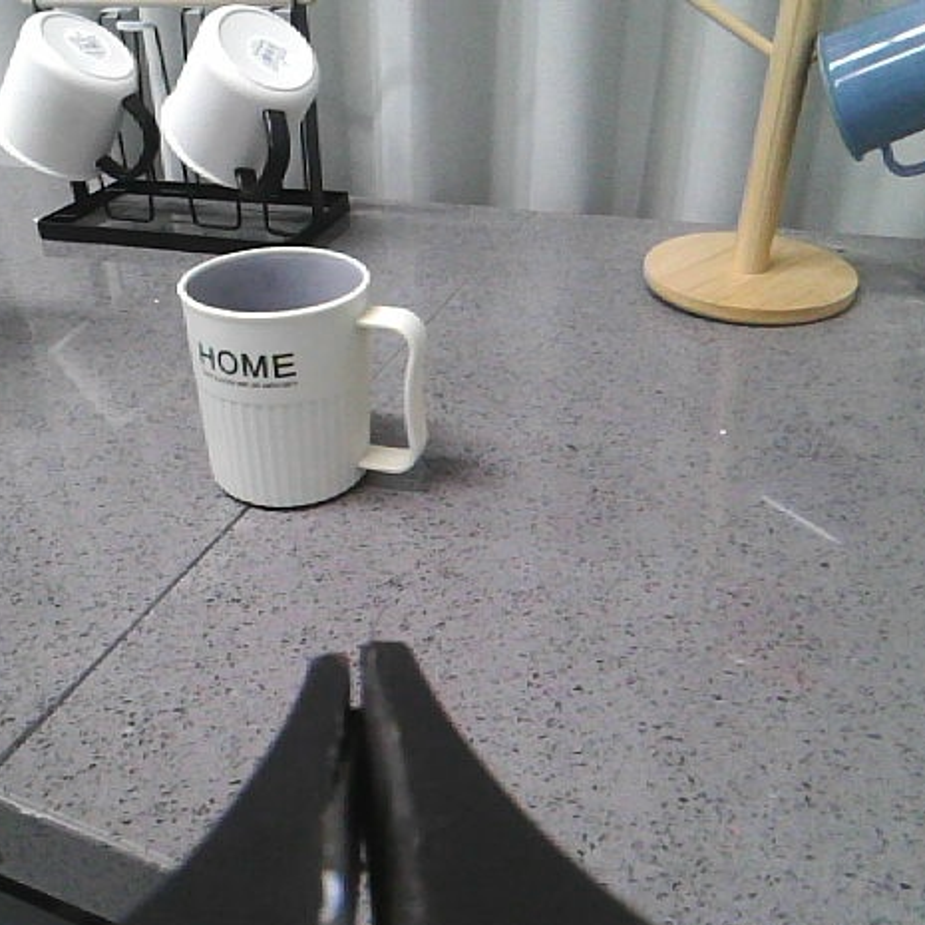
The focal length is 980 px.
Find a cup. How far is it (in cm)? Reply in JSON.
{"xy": [281, 319], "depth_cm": 39.1}
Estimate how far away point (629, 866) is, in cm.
28.1
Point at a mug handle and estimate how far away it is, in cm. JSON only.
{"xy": [392, 319], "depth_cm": 41.1}
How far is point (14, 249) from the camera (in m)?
0.761
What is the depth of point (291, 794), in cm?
8.1
